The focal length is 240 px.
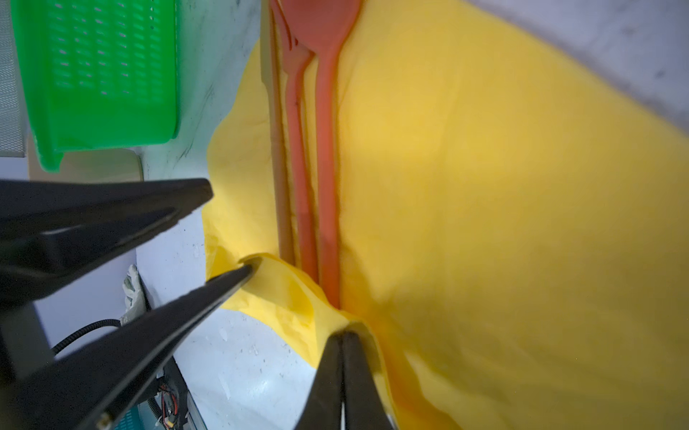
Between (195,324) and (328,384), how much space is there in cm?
5.4

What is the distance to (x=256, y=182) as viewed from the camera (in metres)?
0.14

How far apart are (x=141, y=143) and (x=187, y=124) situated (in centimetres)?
5.7

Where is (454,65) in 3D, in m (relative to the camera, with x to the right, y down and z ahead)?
(0.032, -0.038, 0.068)

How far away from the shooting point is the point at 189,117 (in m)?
0.24

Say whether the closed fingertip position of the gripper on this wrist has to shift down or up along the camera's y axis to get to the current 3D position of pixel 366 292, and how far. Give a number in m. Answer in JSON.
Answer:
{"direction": "up", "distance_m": 0.019}

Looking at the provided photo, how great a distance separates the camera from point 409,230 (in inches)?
3.21

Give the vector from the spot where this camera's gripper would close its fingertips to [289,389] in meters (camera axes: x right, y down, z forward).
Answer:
(-0.030, 0.051, 0.050)

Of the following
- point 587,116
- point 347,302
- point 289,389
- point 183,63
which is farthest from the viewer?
point 183,63

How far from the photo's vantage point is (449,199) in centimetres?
7.1

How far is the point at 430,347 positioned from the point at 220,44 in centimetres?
21.9

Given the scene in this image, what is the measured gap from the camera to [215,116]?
0.631 feet

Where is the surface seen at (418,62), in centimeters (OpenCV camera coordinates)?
(2.4, -4.2, 7.4)

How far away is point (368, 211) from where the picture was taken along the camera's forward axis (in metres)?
0.09

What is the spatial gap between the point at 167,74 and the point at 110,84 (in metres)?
0.05

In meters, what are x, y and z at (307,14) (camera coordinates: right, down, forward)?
(-0.013, -0.075, 0.098)

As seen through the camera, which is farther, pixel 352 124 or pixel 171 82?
pixel 171 82

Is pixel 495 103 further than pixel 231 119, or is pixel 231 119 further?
pixel 231 119

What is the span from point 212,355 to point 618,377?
0.898 ft

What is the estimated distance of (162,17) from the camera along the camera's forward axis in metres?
0.23

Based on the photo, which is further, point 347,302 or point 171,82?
point 171,82

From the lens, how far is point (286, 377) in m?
0.14

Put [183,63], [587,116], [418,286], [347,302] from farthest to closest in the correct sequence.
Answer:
[183,63] → [347,302] → [418,286] → [587,116]

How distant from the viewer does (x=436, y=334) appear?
0.256ft

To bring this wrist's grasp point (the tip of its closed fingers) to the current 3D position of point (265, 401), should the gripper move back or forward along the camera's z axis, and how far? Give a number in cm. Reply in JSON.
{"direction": "forward", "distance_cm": 7.1}

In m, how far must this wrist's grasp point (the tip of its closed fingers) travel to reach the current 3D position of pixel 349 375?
0.03

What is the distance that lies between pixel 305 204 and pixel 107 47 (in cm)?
23.1
